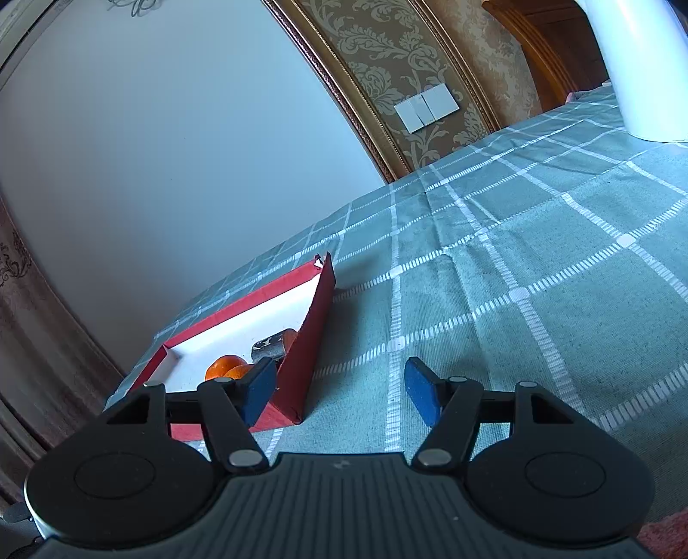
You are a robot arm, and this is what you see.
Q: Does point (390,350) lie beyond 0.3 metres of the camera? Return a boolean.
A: False
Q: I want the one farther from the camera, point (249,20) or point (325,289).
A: point (249,20)
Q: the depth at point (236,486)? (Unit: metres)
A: 0.047
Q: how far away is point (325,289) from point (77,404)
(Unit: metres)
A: 1.157
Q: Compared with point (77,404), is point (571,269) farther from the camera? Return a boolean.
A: False
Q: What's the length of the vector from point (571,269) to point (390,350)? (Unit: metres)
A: 0.134
